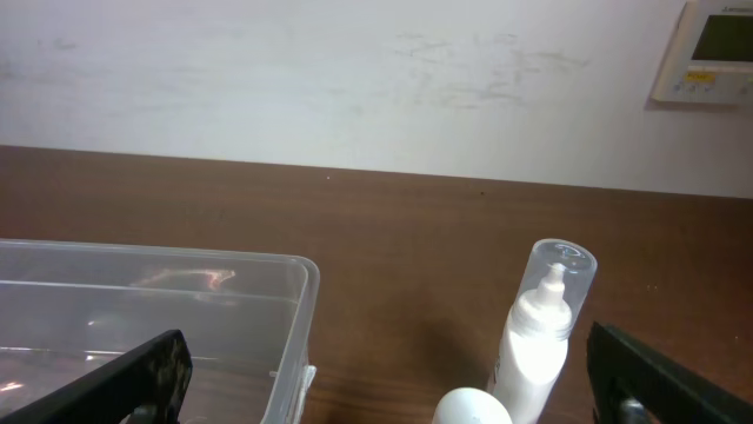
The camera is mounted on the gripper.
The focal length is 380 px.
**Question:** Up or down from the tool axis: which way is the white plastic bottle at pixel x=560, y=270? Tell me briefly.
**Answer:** Shift down.

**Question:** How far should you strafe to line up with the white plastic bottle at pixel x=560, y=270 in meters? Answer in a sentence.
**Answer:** The arm's lateral step to align the jaws with the white plastic bottle at pixel x=560, y=270 is 0.089 meters to the right.

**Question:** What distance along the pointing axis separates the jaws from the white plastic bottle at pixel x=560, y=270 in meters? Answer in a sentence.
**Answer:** Depth-wise, along the approach, the white plastic bottle at pixel x=560, y=270 lies in front of the fingers by 0.082 meters.

